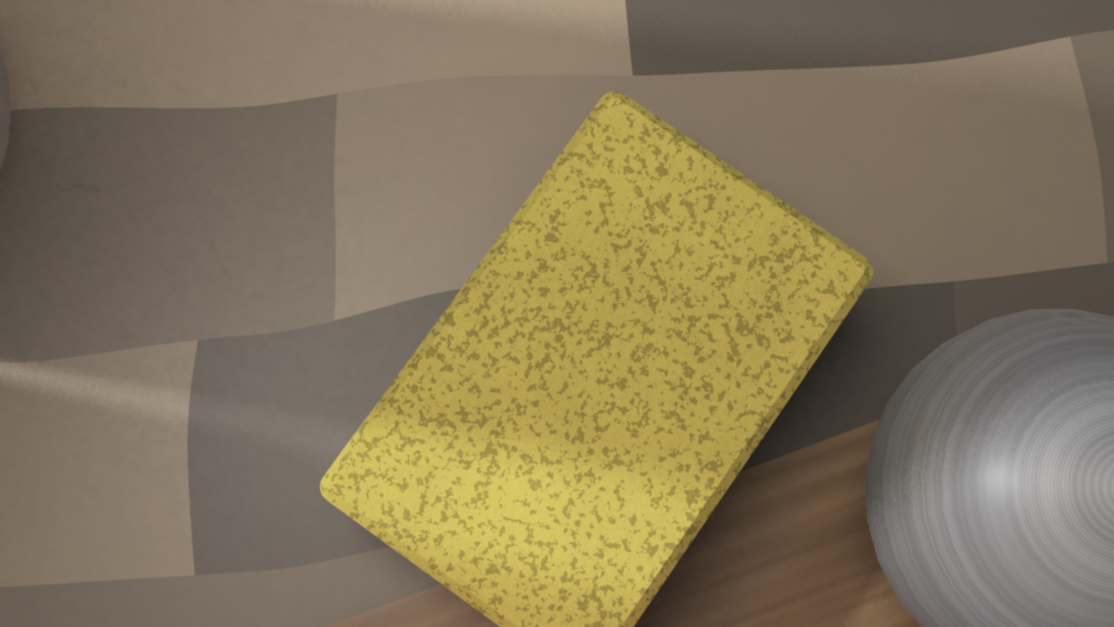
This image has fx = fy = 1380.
For the surface at column 828, row 13 versus the sponge @ column 597, row 379, the deeper object is the surface at column 828, row 13.
The surface at column 703, row 395 has a depth from the camera of 10.1 in.
Comparing the surface at column 616, row 557 with the surface at column 794, row 425, the nearer to the camera is the surface at column 616, row 557.
Depth-wise, the surface at column 638, row 97 exceeds the surface at column 1081, row 398 by 3.1 in.
